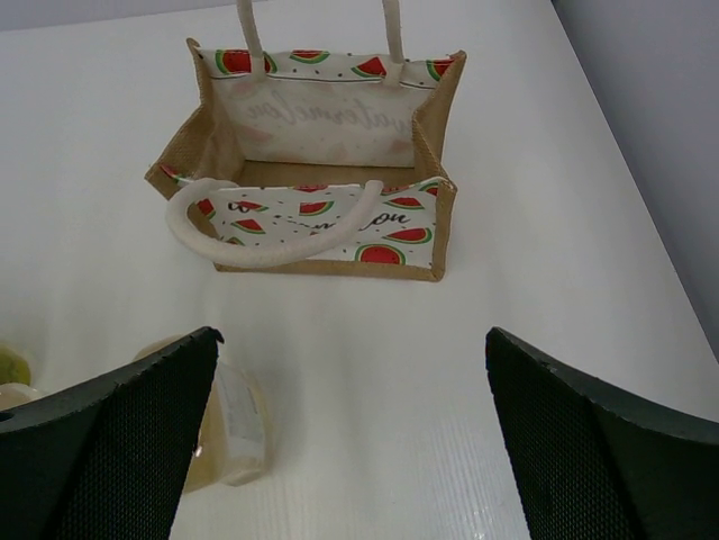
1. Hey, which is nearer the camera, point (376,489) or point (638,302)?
Point (376,489)
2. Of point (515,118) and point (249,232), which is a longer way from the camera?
Point (515,118)
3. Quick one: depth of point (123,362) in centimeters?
39.9 centimetres
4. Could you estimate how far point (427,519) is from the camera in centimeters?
34.3 centimetres
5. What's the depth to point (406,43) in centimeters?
55.2 centimetres
